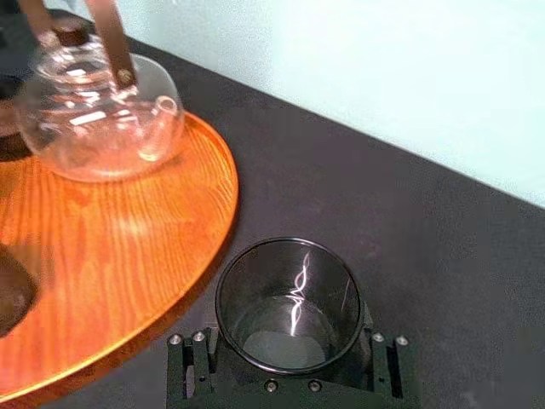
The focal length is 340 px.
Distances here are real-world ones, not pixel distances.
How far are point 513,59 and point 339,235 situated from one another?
197 mm

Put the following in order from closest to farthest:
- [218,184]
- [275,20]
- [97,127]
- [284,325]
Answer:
[284,325] → [97,127] → [218,184] → [275,20]

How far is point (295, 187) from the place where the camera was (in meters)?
0.311

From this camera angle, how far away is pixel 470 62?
283 millimetres

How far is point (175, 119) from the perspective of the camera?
279 millimetres

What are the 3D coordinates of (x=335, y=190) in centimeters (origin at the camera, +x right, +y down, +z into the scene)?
(5.6, -1.8, 30.9)

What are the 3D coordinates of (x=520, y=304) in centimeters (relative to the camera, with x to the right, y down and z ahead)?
(16.9, 6.5, 22.8)

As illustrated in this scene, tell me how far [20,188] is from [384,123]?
1.197 feet

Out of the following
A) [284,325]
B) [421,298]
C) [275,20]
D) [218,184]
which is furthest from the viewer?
[275,20]

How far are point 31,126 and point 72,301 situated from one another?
0.514 ft

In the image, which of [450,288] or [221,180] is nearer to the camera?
[450,288]

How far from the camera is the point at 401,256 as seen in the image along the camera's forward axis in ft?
0.841

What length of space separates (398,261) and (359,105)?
0.643ft

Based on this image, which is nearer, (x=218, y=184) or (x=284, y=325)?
(x=284, y=325)

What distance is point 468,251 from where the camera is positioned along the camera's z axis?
0.260 meters

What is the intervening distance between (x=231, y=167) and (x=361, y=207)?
0.121 m

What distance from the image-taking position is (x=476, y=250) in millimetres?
261

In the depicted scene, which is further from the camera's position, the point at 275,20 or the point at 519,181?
the point at 275,20

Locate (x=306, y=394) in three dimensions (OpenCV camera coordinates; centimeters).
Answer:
(1.2, 6.7, 12.2)

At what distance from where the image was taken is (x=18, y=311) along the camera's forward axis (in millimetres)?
211

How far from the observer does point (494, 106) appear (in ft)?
0.949

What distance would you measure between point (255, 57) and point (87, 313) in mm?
357

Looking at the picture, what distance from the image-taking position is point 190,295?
0.720 feet
